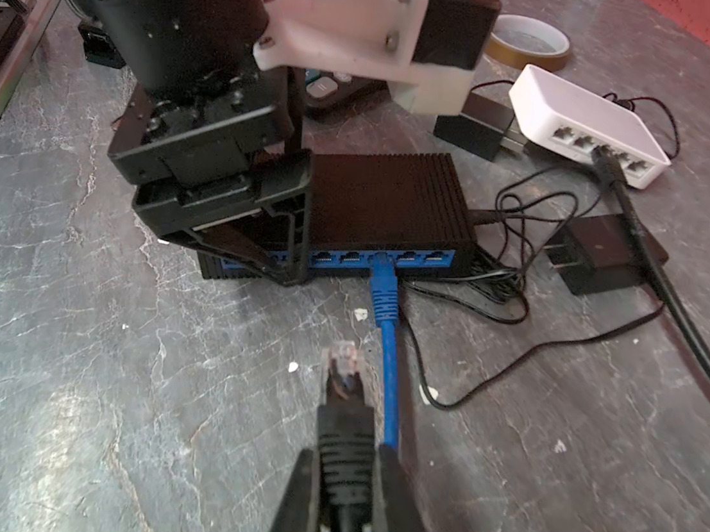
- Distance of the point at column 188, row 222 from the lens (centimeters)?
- I'd estimate 16.2 cm.
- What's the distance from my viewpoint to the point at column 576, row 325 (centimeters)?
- About 24.1 cm from the camera.
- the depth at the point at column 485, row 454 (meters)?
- Maybe 0.195 m.
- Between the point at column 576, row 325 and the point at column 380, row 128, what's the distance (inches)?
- 7.2 in
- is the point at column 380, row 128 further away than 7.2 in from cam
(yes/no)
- yes
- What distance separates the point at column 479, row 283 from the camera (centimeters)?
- I'd say 24.2 cm.
